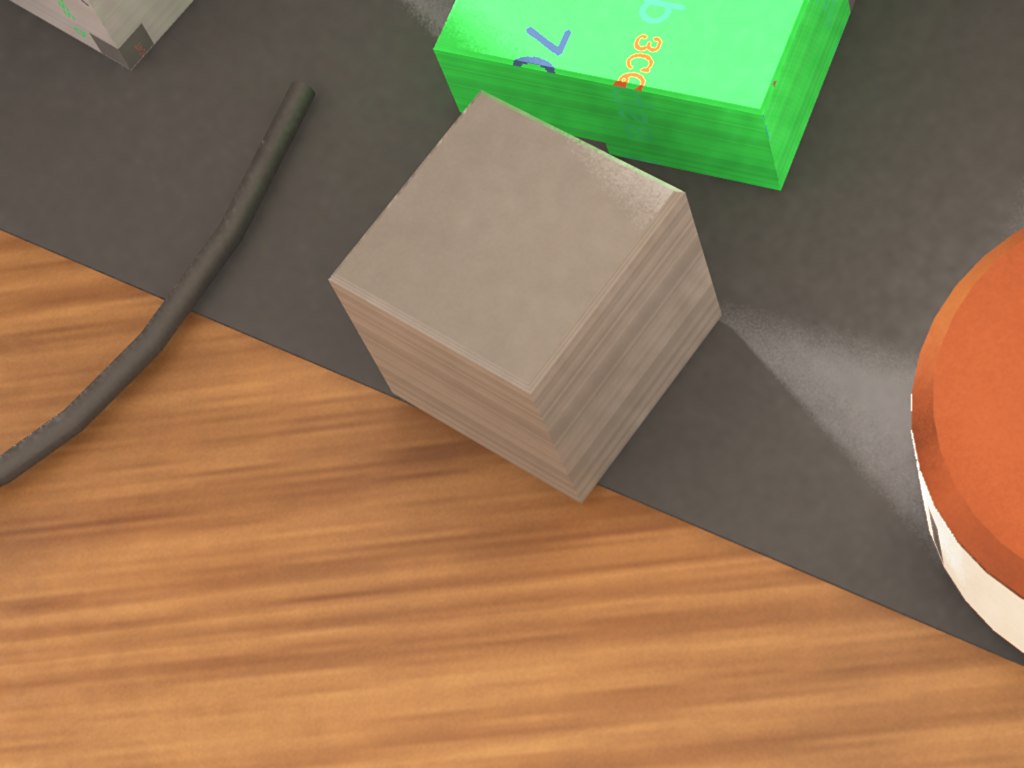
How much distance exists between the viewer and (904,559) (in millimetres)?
436

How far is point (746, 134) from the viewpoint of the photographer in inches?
18.26

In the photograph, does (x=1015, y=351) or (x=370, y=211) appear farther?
(x=370, y=211)

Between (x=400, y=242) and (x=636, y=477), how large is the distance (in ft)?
0.212

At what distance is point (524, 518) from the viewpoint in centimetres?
45.9

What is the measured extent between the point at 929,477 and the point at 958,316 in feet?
0.098

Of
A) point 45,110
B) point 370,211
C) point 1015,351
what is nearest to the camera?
point 1015,351

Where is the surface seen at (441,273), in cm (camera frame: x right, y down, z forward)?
(-1.3, -2.0, 43.1)

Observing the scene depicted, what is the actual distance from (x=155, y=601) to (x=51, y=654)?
2.3 cm

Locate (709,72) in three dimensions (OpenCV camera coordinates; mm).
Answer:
(38, -60, 462)

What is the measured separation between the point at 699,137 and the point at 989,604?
0.374 feet

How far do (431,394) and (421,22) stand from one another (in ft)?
0.331

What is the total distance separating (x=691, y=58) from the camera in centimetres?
46.4

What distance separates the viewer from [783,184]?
480mm

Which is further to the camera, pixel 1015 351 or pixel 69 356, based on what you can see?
pixel 69 356

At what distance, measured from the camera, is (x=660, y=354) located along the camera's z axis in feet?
1.484

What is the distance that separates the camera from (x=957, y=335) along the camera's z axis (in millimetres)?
416

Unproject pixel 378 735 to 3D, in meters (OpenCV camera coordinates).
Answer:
(-0.025, 0.065, 0.444)

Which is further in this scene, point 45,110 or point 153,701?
point 45,110

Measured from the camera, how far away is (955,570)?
1.374 feet

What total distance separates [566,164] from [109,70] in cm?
14.1

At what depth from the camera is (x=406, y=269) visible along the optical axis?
433 mm

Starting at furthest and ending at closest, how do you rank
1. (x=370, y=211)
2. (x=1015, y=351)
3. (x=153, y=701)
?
(x=370, y=211), (x=153, y=701), (x=1015, y=351)
